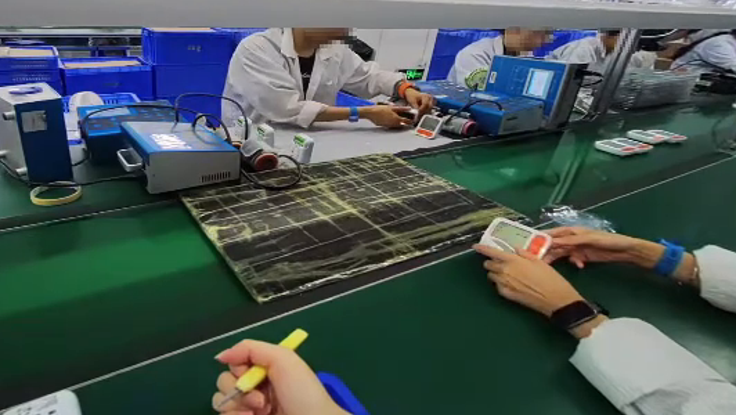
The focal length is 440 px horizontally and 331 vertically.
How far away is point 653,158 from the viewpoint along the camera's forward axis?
1.611 metres

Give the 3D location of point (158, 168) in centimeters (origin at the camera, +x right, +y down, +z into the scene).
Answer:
(-36.9, -7.8, 73.1)

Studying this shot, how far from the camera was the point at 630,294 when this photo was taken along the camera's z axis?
84.2 centimetres

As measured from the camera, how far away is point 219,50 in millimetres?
2671

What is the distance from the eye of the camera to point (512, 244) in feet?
2.572

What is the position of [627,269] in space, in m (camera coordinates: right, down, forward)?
(0.378, 0.104, 0.844)

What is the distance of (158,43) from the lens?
236.0cm

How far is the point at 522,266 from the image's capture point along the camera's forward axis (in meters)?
0.699

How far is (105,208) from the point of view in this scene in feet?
2.514

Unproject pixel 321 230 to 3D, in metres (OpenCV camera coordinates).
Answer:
(-0.078, 0.049, 0.759)

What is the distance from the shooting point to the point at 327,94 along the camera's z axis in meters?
1.373

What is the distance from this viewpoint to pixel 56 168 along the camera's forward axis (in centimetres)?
78.4
